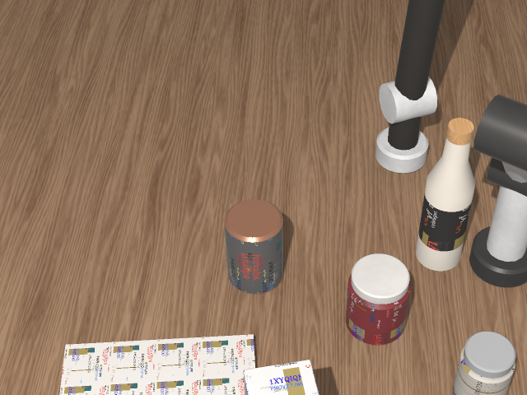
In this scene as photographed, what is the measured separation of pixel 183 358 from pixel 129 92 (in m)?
0.55

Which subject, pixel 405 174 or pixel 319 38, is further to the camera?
pixel 319 38

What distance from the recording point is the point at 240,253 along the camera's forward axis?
115.2cm

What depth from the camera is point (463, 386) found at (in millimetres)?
1049

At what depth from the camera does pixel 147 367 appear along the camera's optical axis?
1108mm

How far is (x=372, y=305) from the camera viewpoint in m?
1.09

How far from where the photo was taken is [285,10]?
1663 mm

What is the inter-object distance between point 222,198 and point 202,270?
13.6cm

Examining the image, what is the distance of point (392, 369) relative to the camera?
112.3 cm

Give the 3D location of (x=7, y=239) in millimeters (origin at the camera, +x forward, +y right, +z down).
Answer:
(1284, -357, 59)

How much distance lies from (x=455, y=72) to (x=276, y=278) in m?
0.55

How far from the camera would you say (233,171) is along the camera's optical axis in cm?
137.2

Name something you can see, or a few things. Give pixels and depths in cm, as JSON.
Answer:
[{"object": "jar", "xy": [378, 299], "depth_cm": 108.2}, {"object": "can", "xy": [254, 245], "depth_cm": 113.6}]

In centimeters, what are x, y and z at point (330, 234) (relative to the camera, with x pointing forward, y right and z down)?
(128.0, 9.3, 5.2)

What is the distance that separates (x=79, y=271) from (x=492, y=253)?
1.803ft

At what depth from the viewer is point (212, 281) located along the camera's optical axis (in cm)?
122.6

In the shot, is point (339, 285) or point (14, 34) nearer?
point (339, 285)
